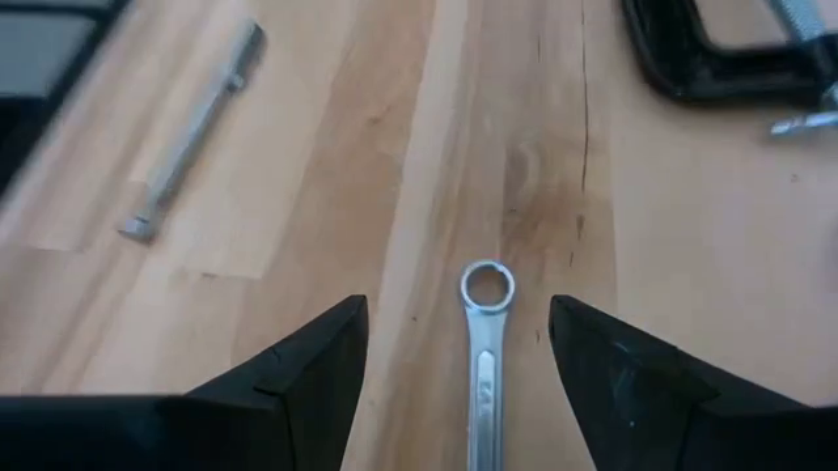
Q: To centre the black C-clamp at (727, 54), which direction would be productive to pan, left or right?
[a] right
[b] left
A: a
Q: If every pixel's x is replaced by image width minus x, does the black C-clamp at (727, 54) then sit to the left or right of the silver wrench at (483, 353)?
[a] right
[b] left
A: b
